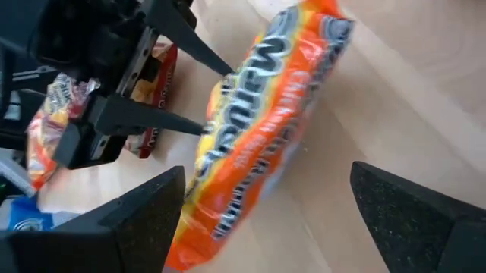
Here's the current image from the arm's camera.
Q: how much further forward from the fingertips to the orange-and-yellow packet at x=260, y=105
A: 1.4 centimeters
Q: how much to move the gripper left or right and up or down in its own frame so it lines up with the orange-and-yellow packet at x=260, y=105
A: left 0.3 centimeters, then up 3.0 centimeters
